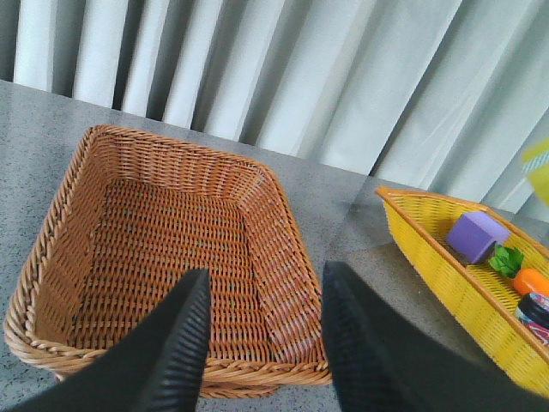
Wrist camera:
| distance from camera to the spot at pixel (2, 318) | 31.6 cm |
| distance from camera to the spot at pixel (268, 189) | 52.1 cm |
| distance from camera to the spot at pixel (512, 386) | 6.1 cm |
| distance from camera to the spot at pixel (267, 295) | 41.3 cm |
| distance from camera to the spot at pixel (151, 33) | 61.9 cm |
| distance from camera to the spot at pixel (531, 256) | 67.1 cm |
